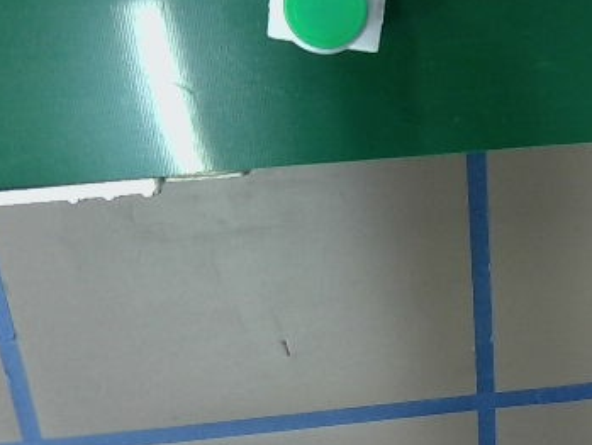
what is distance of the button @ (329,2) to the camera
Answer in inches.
That's 9.7 in.

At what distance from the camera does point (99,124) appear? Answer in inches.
I'd estimate 12.1 in.

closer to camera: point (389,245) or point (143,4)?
Point (143,4) is closer to the camera.

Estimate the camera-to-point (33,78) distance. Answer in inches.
Point (33,78) sits about 11.9 in away.

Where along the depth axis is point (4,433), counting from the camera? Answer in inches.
Approximately 17.5 in.

